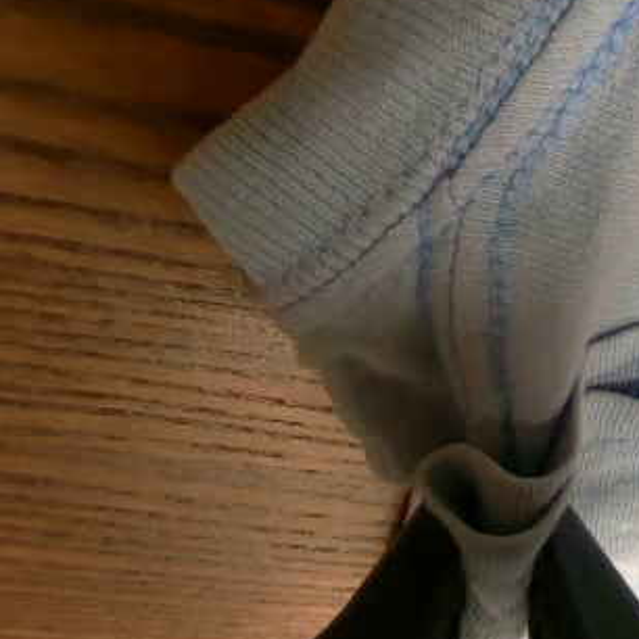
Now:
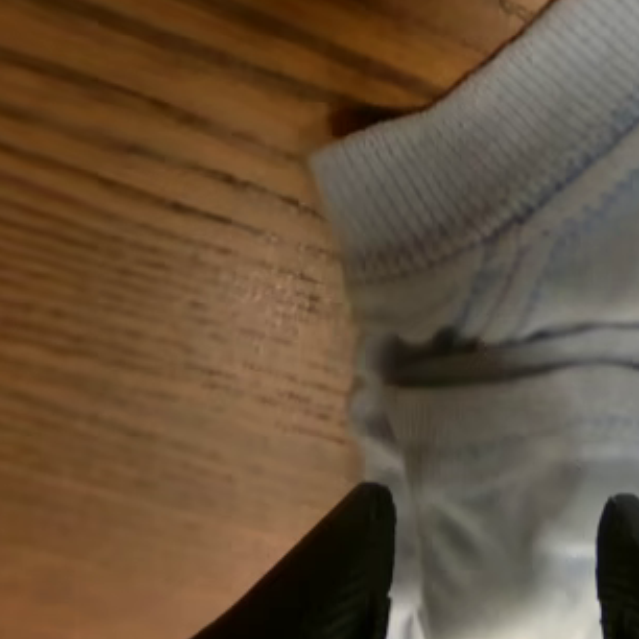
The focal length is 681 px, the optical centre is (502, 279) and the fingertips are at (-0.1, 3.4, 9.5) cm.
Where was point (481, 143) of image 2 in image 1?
[374, 83]
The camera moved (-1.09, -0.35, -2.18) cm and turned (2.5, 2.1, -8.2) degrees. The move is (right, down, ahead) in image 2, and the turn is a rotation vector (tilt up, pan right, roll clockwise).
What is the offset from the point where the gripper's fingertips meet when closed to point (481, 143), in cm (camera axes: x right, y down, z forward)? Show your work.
Match in image 1: (374, 83)
Lens distortion: small
Without the rotation = (374, 83) rotated by (-2.5, -2.1, 8.2) degrees = (377, 96)
Disparity in x = 377 - 481 = -104 px
Pixels from centre = 377 - 502 = -125 px
Depth = (focal length * move right - pixels from centre * move ahead) / disparity = (681 * (-1.09) - (-125) * (-2.18)) / (-104) = (-742.29 - 272.5) / (-104) = -1014.79 / (-104) = 9.8 cm
Right of the camera = (x - centre x) * depth / focal length = (481 - 502) * 9.8 / 681 = -0.3 cm
Down from the camera = (y - centre y) * depth / focal length = (143 - 279) * 9.8 / 681 = -2.0 cm
From the fingertips = (right, down, depth) - fingertips = (-0.3, -2.0, 9.8) - (-0.1, 3.4, 9.5) = (-0.2, -5.4, 0.3) cm
Between the fingers? no
